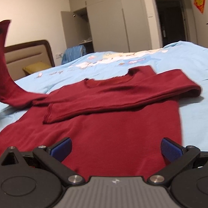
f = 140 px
The range from the camera to the dark red long-sleeved shirt at column 107, row 130 is 0.7 ft.
The spot at column 114, row 148 appears at a camera distance of 0.6 ft.
Between the spot at column 186, row 115 and the spot at column 68, row 48, the one more in the foreground is the spot at column 186, row 115.
From the camera's viewpoint, the farther of the spot at column 110, row 54 and the spot at column 170, row 3 is the spot at column 170, row 3.
